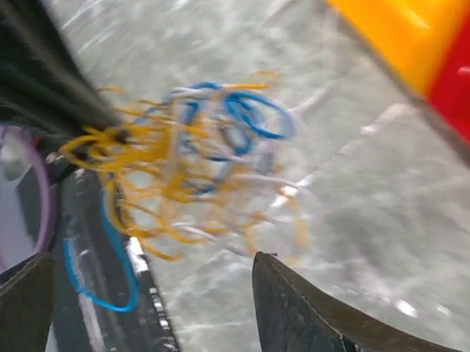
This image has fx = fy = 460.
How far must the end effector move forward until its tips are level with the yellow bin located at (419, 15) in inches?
The yellow bin located at (419, 15) is 4.0 inches ahead.
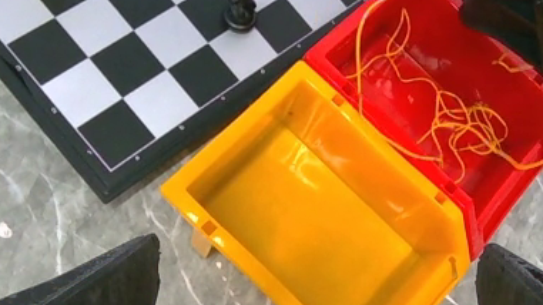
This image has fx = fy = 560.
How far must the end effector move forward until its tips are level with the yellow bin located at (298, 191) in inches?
The yellow bin is 6.8 inches ahead.
